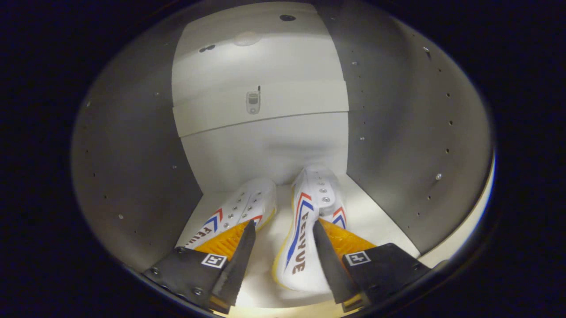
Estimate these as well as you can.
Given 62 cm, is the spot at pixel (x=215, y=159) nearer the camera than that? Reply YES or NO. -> YES
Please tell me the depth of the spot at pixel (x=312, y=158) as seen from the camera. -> 28.4 cm
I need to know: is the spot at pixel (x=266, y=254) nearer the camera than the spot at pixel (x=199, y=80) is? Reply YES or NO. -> YES
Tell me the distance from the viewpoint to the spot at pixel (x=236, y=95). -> 21.6 cm
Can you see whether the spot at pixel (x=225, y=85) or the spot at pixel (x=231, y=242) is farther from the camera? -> the spot at pixel (x=225, y=85)
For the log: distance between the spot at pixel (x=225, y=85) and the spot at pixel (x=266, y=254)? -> 31.0 cm
